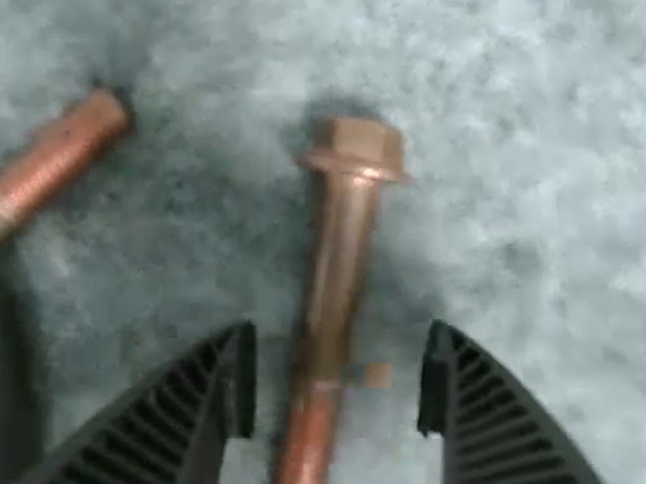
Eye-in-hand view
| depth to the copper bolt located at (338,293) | 119 millimeters |
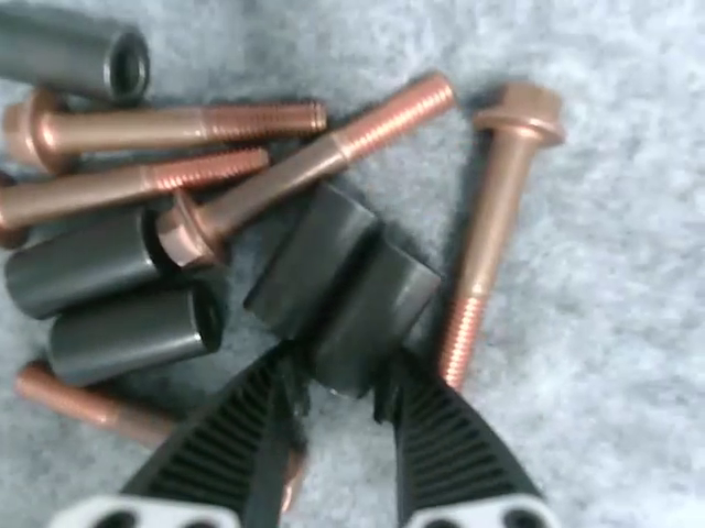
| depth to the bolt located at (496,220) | 115 millimeters |
